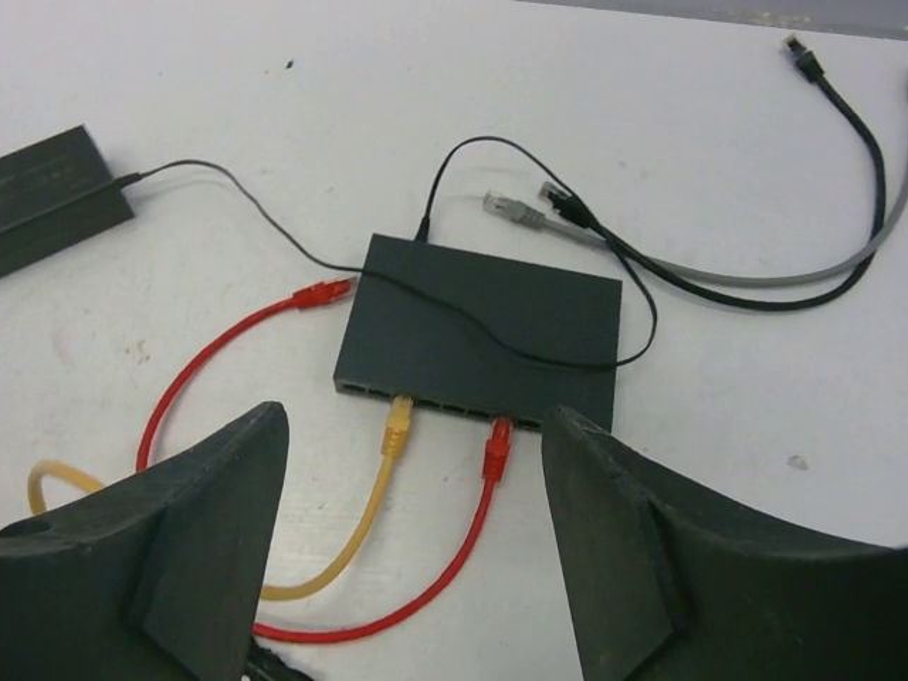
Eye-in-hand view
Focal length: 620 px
<question>Does reaching the yellow plug seen at <397, 422> mean moving the hand left or right?
A) left B) right</question>
<answer>A</answer>
<question>Teleop check — nudging the hand 40 millimeters forward, would it still be short of the yellow plug seen at <397, 422>?
A) No B) Yes</question>
<answer>B</answer>
